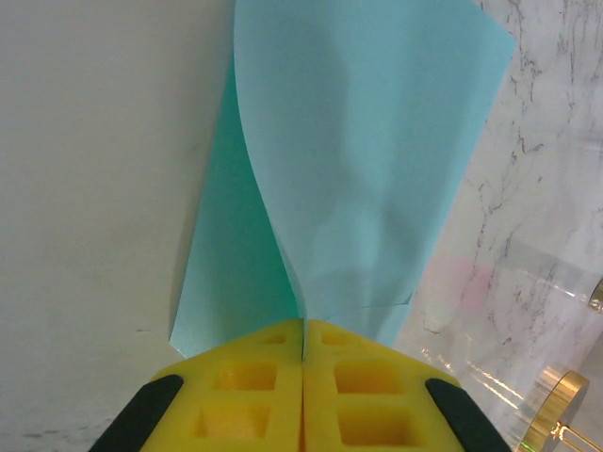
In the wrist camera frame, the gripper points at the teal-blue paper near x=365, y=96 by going up.
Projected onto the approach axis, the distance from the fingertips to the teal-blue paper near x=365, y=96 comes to 3.0 cm.
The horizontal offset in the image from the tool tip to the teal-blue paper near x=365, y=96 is 1.5 cm right.
